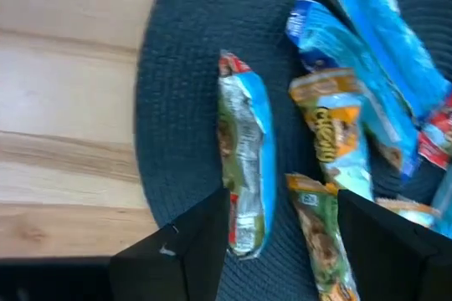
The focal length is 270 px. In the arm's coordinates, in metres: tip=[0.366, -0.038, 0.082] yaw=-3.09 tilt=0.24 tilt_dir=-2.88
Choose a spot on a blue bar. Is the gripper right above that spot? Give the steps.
Blue bar: at (244, 159)
Where the gripper would land: (259, 163)
Offset right in the image ≈ -0.008 m
Offset up in the image ≈ 0.002 m
Image right, in the arm's axes = (cos(yaw), sin(yaw)) = (cos(-3.09), sin(-3.09)) = (-0.999, -0.052)
Image up, in the arm's axes = (-sin(yaw), cos(yaw)) = (0.052, -0.999)
Move = offset right × image right + offset up × image up = -0.008 × (-0.999, -0.052) + 0.002 × (0.052, -0.999) = (0.008, -0.002) m
Target = tip + move = (0.366, -0.038) + (0.008, -0.002) = (0.374, -0.040) m
Distance to move = √(0.008² + (-0.002)²) = 0.008 m
Lined up (within 0.02 m)? 0.008 < 0.02, so yes
